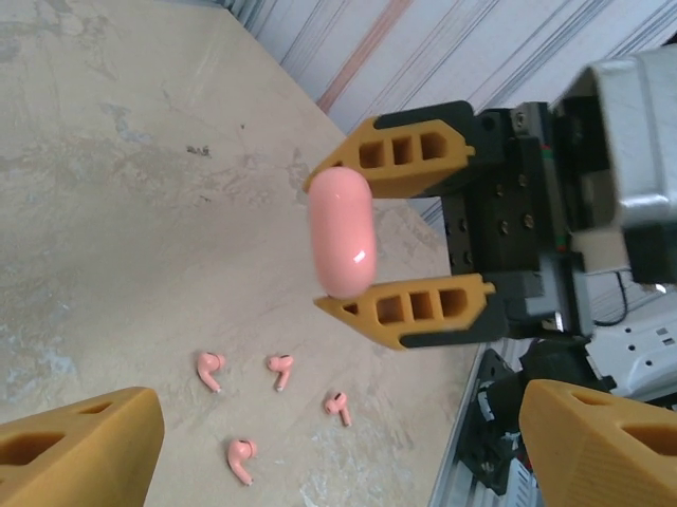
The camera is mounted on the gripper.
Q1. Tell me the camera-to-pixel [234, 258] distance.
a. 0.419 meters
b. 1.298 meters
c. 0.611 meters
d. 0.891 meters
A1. a. 0.419 meters

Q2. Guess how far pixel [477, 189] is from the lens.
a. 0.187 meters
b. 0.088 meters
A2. a. 0.187 meters

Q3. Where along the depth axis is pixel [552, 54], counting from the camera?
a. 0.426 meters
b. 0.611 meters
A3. b. 0.611 meters

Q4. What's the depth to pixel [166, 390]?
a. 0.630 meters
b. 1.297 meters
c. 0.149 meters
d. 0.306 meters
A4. d. 0.306 meters

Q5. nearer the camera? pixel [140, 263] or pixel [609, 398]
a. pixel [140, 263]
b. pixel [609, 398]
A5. b. pixel [609, 398]

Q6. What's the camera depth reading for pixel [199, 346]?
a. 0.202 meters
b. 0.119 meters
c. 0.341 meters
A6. c. 0.341 meters

